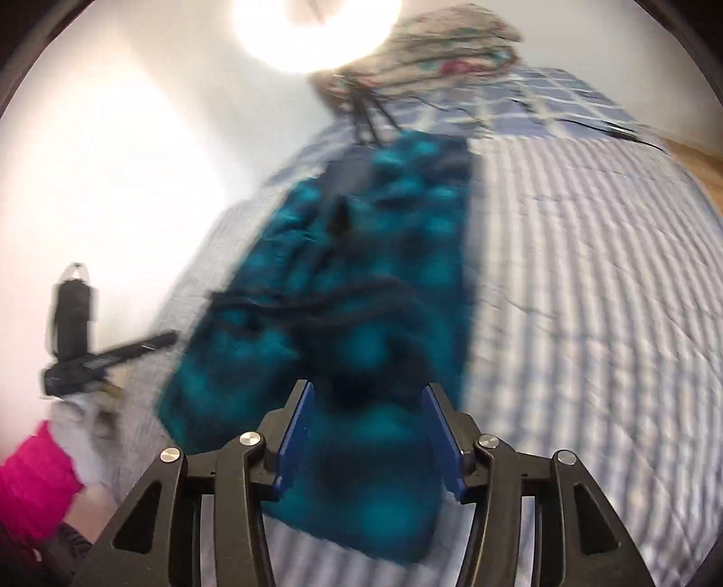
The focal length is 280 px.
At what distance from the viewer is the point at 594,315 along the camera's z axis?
15.5 cm

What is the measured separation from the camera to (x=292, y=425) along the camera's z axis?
3.38 inches

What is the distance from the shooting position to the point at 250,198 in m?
0.59

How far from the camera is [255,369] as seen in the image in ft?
0.62

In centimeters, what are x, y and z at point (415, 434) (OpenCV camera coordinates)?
(2.8, 6.5, 13.7)

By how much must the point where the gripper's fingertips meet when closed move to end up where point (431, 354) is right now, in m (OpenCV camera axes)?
(0.040, -0.012, 0.032)

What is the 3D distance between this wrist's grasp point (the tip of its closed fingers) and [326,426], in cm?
4.8

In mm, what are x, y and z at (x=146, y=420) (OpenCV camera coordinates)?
(-326, 161, 302)

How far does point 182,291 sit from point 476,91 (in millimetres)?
962

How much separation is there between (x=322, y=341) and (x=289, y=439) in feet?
0.34

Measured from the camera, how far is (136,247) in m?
0.43

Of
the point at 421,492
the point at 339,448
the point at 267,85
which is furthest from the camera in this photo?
the point at 267,85

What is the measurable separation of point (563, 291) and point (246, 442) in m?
0.23

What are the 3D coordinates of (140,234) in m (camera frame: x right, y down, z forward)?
(-0.473, -0.170, 0.434)

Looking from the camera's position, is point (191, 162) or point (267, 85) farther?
point (267, 85)

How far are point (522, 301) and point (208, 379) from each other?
26.6cm

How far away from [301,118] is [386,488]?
1.04 metres

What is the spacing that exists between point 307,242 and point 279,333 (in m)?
0.14

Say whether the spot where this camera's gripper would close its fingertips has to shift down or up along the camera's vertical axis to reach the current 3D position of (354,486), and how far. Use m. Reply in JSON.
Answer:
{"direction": "down", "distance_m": 0.057}

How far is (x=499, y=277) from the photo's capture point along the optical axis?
0.697 feet

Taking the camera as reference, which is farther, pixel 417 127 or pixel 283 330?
pixel 417 127

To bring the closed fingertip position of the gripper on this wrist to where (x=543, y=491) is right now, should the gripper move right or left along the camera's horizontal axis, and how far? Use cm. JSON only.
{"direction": "right", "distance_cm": 5.5}

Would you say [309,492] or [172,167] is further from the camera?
[172,167]

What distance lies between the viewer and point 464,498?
0.06 meters

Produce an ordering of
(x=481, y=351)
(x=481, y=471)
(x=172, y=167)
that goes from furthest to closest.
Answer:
(x=172, y=167)
(x=481, y=351)
(x=481, y=471)

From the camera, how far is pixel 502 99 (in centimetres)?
49.6

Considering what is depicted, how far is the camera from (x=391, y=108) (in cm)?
71.6
